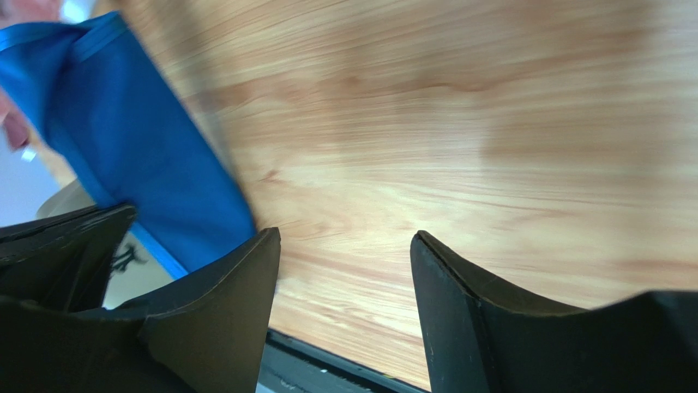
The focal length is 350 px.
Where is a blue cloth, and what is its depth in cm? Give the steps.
Location: (80, 79)
Edges: (74, 169), (176, 98)
Span in pixels = sqrt((176 - 74)^2 + (169 - 98)^2) = 124 px
Real span: about 7.6 cm
Depth = focal length * real span / span in pixels = 350 * 7.6 / 124 = 21.5 cm
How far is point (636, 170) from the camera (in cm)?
13.3
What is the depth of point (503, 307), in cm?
6.6
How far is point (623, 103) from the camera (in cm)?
12.5
